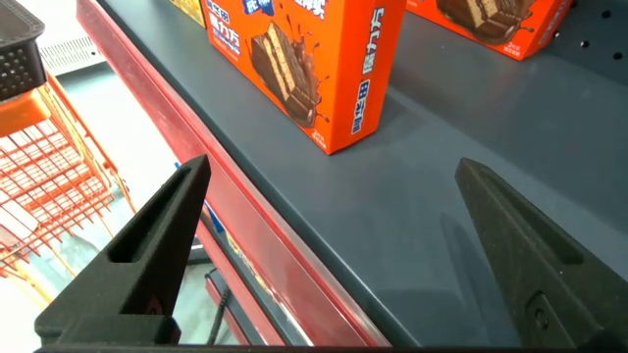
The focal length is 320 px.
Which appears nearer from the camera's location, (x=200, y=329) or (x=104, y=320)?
(x=104, y=320)

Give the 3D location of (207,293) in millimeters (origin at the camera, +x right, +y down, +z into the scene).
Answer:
(-329, 373, 1007)

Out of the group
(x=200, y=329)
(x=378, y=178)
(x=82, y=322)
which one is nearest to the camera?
(x=82, y=322)

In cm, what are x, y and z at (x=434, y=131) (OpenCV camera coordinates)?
(8.8, -3.2, 23.2)

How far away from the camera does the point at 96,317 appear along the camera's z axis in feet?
0.199

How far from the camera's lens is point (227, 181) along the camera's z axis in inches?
8.28

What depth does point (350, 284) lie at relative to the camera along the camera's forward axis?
0.168m

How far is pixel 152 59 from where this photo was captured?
0.921ft

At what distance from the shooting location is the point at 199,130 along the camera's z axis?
0.737 feet

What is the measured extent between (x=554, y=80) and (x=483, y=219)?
0.845ft

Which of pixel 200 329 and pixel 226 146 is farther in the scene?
pixel 200 329

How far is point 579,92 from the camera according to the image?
27.2 centimetres

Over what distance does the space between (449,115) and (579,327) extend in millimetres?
202

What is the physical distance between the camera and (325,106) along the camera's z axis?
19.5 centimetres

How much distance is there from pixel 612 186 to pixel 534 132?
5.8cm

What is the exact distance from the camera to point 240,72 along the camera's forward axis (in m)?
0.266

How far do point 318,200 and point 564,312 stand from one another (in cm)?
13.3

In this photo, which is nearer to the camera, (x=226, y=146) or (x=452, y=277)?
(x=452, y=277)

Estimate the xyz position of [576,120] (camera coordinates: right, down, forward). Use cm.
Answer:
(20.7, -4.3, 24.9)

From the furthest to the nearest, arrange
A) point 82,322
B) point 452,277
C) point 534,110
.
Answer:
1. point 534,110
2. point 452,277
3. point 82,322

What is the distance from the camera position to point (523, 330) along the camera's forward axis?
0.278ft

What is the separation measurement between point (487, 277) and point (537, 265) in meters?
0.100

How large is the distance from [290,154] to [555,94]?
0.233 metres
